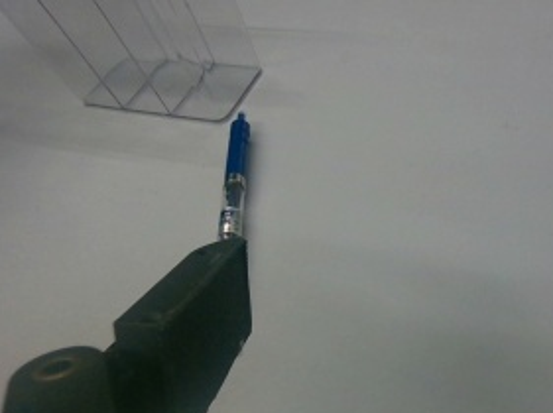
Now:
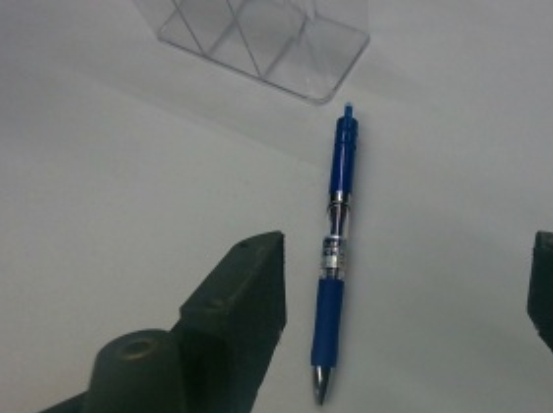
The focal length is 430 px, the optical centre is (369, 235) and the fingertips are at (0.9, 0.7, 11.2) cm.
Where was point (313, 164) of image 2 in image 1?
[216, 168]
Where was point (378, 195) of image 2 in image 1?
[276, 187]
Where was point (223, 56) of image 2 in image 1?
[138, 105]
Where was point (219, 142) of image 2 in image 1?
[134, 168]
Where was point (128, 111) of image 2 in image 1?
[56, 161]
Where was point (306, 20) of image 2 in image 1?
[204, 70]
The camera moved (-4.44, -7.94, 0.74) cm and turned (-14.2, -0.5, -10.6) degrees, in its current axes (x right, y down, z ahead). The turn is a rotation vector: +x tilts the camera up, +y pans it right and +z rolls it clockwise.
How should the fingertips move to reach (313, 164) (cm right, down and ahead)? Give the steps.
In image 1: (216, 168)
Lens distortion: small
Without the rotation = (216, 168) rotated by (14.2, 0.5, 10.6) degrees = (234, 23)
Disparity in y = 23 − 164 = -141 px
Pixels from centre = 23 − 235 = -212 px
Depth = (focal length × move down − pixels from centre × move ahead) ÷ disparity = (430 × (-7.94) − (-212) × 0.74) ÷ (-141) = (-3414.2 − (-156.88)) ÷ (-141) = -3257.32 ÷ (-141) = 23.1 cm
Right of the camera = (x − centre x) × depth ÷ focal length = (313 − 369) × 23.1 ÷ 430 = -3.0 cm
Down from the camera = (y − centre y) × depth ÷ focal length = (164 − 235) × 23.1 ÷ 430 = -3.8 cm
Offset = (right, down, depth) − fingertips = (-3.0, -3.8, 23.1) − (0.9, 0.7, 11.2) = (-3.9, -4.5, 11.9) cm
Between the fingers? no
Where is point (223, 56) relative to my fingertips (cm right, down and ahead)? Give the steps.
In image 1: (138, 105)
Lens distortion: small
Without the rotation = (138, 105) rotated by (14.2, 0.5, 10.6) degrees = (155, -70)
Disparity in y = -70 − 56 = -126 px
Pixels from centre = -70 − 235 = -305 px
Depth = (focal length × move down − pixels from centre × move ahead) ÷ disparity = (430 × (-7.94) − (-305) × 0.74) ÷ (-126) = (-3414.2 − (-225.7)) ÷ (-126) = -3188.5 ÷ (-126) = 25.3 cm
Right of the camera = (x − centre x) × depth ÷ focal length = (223 − 369) × 25.3 ÷ 430 = -8.6 cm
Down from the camera = (y − centre y) × depth ÷ focal length = (56 − 235) × 25.3 ÷ 430 = -10.5 cm
Offset = (right, down, depth) − fingertips = (-8.6, -10.5, 25.3) − (0.9, 0.7, 11.2) = (-9.5, -11.2, 14.1) cm
Between the fingers? no
